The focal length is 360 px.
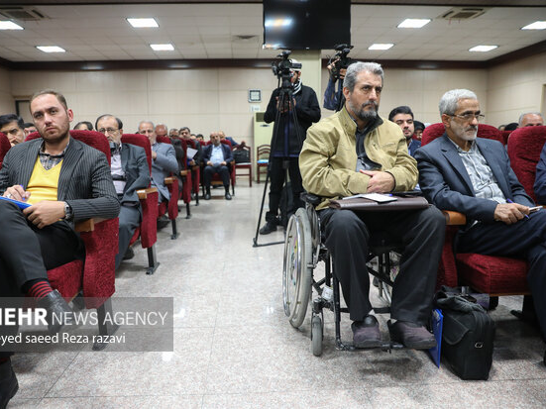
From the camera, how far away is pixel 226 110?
31.0ft

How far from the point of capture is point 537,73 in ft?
28.3

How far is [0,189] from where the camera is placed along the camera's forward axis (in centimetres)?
164

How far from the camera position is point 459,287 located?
5.27ft

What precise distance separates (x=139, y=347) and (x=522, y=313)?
6.22 feet

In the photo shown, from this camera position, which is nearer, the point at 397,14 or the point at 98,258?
the point at 98,258

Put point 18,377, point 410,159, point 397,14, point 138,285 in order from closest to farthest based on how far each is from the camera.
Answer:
point 18,377 < point 410,159 < point 138,285 < point 397,14

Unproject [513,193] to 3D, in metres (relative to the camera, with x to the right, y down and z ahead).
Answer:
(1.20, -0.05, 1.85)

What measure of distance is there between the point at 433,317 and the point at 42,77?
34.8ft

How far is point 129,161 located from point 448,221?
212 centimetres

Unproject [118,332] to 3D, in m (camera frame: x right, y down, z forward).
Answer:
(-0.76, 0.63, 1.76)

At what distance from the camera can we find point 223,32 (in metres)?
7.03

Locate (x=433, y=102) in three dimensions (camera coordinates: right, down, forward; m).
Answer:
(4.26, -2.71, 9.82)

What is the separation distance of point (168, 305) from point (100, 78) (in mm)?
8805

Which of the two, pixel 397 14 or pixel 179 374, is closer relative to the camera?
pixel 179 374

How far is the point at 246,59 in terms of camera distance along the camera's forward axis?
915 cm

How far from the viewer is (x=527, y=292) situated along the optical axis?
4.91 feet

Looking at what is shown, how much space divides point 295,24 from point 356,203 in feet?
12.2

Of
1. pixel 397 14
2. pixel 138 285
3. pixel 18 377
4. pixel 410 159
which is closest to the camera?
pixel 18 377

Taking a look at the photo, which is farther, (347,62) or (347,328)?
(347,62)

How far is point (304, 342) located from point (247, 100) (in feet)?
27.7

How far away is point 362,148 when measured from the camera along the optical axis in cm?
177

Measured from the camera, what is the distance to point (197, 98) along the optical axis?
9321 mm
